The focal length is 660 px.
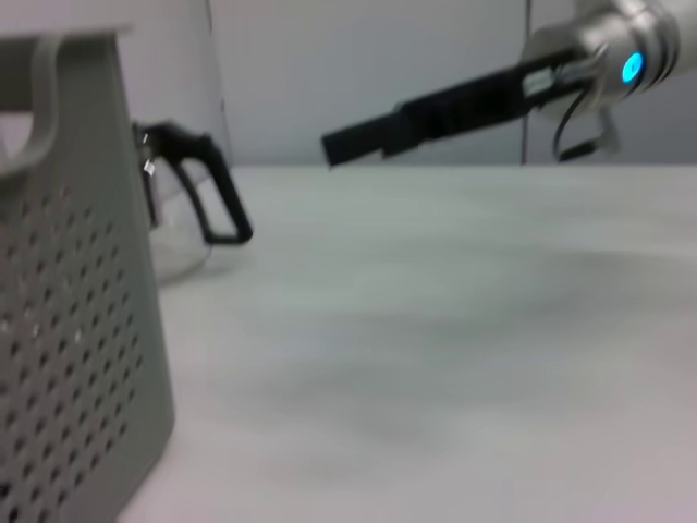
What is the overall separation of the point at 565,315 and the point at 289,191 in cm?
39.9

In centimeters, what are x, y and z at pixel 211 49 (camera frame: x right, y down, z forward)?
(-16.5, -27.6, 84.9)

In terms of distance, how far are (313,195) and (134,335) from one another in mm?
458

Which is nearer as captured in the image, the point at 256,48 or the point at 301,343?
the point at 301,343

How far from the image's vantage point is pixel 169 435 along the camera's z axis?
312 mm

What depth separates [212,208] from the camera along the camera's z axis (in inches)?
26.72

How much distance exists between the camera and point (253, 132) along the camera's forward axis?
89.2 cm

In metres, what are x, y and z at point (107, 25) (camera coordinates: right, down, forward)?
(-0.228, -0.235, 0.654)

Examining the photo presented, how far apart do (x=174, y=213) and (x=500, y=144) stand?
40.7 cm

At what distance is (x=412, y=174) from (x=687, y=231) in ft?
1.033

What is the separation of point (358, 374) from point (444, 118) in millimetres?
147

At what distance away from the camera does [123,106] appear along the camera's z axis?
10.48 inches

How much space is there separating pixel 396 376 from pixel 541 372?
7.8 centimetres

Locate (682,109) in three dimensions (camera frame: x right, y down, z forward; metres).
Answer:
(0.387, -0.178, 0.761)

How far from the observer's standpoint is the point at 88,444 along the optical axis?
9.81 inches

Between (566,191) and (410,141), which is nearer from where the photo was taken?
(410,141)

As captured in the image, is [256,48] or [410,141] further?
[256,48]

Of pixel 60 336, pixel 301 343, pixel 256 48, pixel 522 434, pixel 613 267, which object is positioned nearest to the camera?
pixel 60 336

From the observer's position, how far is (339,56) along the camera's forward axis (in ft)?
2.709

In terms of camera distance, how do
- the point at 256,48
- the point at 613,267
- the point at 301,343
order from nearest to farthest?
the point at 301,343 → the point at 613,267 → the point at 256,48

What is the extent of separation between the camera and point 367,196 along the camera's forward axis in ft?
2.293

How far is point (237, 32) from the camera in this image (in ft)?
2.771

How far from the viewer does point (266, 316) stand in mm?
449
